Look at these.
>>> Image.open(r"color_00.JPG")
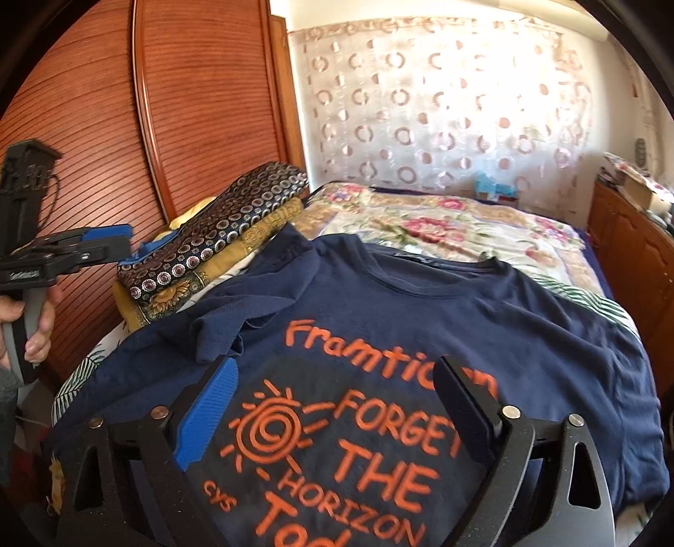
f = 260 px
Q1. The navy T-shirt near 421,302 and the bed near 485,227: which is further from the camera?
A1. the bed

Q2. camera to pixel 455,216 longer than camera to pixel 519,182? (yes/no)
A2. no

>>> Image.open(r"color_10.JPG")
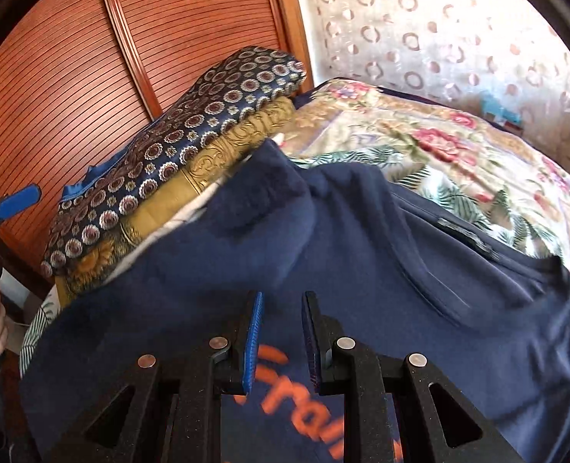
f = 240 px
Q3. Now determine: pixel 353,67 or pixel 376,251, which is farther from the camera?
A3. pixel 353,67

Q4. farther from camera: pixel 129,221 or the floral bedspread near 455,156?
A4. the floral bedspread near 455,156

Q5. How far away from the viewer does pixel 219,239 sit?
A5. 178 millimeters

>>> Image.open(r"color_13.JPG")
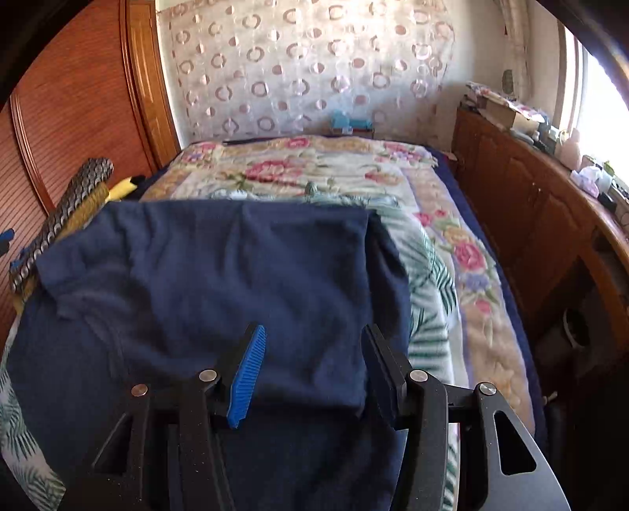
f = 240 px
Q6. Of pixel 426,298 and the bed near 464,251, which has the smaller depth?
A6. pixel 426,298

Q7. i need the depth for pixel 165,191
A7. 869 millimeters

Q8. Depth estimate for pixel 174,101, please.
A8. 1455 millimeters

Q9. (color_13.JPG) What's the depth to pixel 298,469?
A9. 114 millimeters

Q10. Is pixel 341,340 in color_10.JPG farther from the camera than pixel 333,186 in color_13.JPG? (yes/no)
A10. no

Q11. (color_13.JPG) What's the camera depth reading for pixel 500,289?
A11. 499 millimeters

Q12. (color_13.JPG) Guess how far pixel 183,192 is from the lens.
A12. 851 millimeters

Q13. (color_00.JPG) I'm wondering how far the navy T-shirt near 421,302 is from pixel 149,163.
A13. 877 millimeters

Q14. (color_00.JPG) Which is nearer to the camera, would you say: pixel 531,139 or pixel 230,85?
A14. pixel 230,85

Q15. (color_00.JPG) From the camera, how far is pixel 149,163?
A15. 608 millimeters

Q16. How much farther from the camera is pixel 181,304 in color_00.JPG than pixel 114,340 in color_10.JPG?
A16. 131 millimeters

